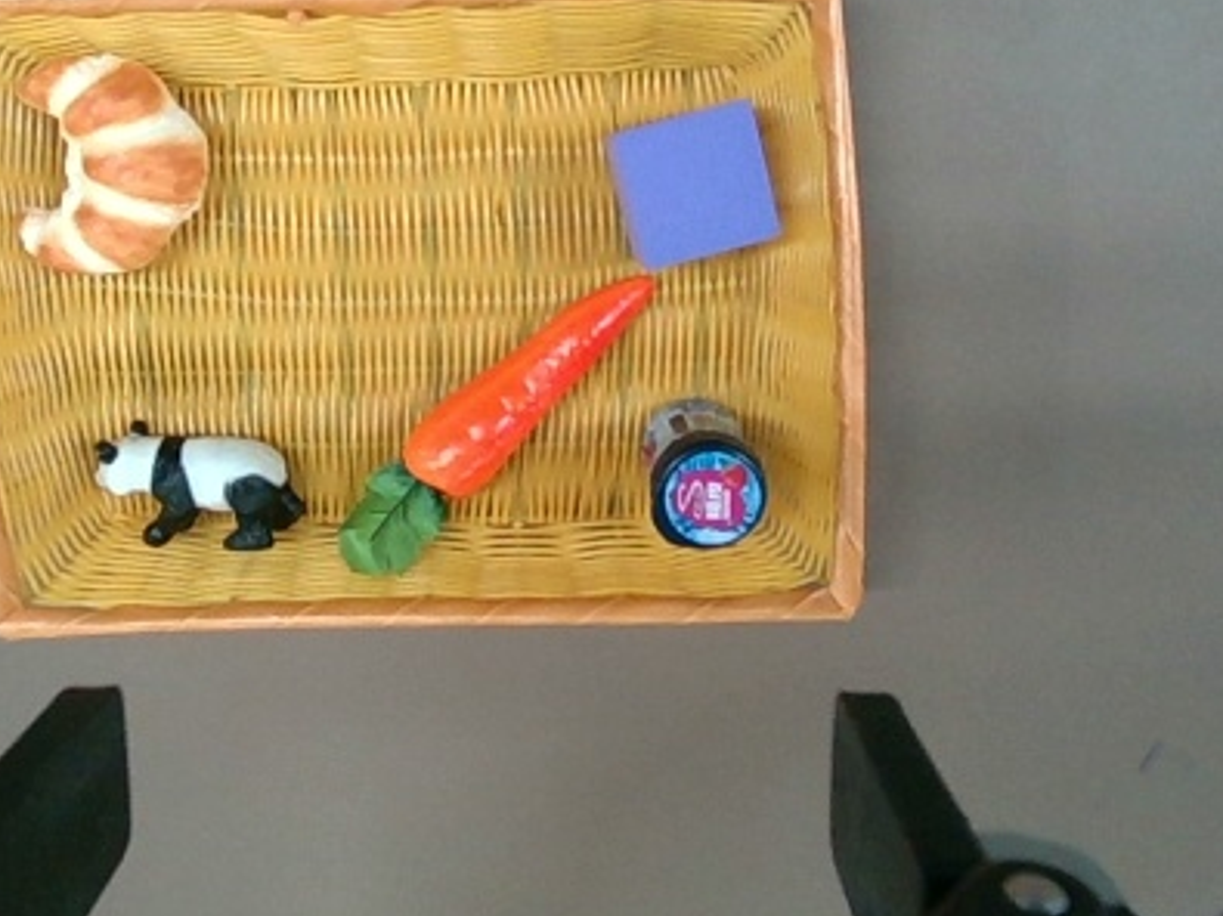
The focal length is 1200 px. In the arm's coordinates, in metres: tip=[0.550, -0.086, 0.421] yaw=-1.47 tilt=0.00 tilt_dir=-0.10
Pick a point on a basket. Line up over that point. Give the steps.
Basket: at (410, 205)
Spot straight below the gripper: (533, 374)
Error right in the picture ≈ -0.058 m
Error up in the picture ≈ 0.078 m
Picture right, in the arm's axes = (cos(yaw), sin(yaw)) = (cos(-1.47), sin(-1.47)) = (0.101, -0.995)
Picture up, in the arm's axes = (-sin(yaw), cos(yaw)) = (0.995, 0.101)
Move = error right × picture right + error up × picture up = -0.058 × (0.101, -0.995) + 0.078 × (0.995, 0.101) = (0.072, 0.066) m
Goal = tip + move = (0.550, -0.086) + (0.072, 0.066) = (0.622, -0.020) m
Distance to move = √(0.072² + 0.066²) = 0.098 m
Lined up before moving (within 0.02 m)? 0.098 ≥ 0.02, so no
